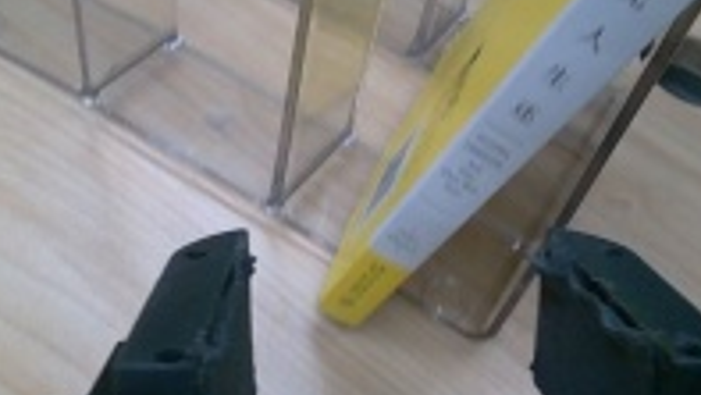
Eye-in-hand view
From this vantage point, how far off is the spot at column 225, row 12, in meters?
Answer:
0.319
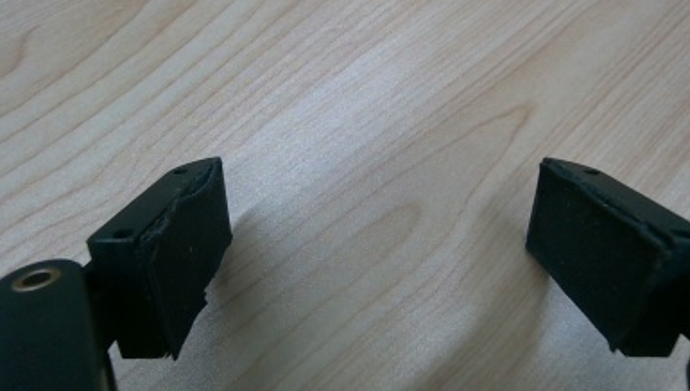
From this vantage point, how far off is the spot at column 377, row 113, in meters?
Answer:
0.118
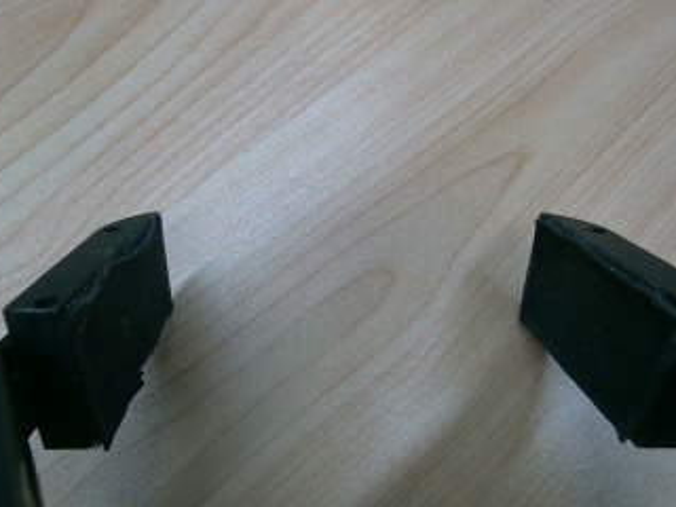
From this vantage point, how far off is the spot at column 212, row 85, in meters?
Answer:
0.126
